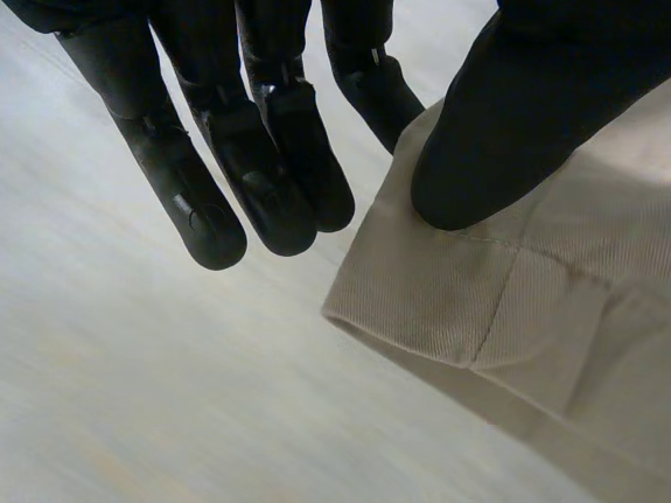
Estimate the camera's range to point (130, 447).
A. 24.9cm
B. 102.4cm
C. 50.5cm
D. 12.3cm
C
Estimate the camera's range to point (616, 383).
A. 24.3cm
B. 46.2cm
B
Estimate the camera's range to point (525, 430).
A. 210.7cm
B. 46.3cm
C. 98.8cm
B
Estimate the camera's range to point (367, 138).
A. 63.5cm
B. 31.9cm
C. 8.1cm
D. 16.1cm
A
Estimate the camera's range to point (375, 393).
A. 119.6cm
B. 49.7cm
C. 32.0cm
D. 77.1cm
B
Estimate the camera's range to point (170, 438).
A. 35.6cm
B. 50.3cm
B
